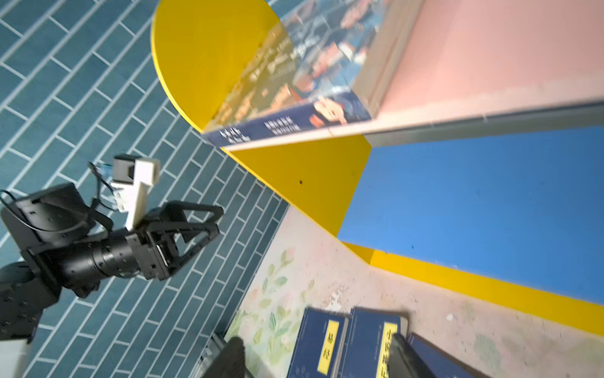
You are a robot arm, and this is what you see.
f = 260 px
Give the depth of the spot at <160, 295> relative to the camera. (Unit: inches) A rough figure will do. Answer: 28 inches
Which has the lower depth value, the spot at <432, 56> or the spot at <75, 301>? Answer: The spot at <432, 56>
whats closer to the camera the spot at <250, 183> or the spot at <340, 374> Answer: The spot at <340, 374>
How much distance separates the camera from the spot at <19, 242>, in inches? A rough figure will do. Answer: 12 inches
Would you say the spot at <377, 57> sits under 9 inches away from the camera? Answer: Yes
In three-dimensional space, how far apart are the spot at <340, 374> and the spot at <19, 242>, in inches? A rough figure will do. Answer: 20 inches
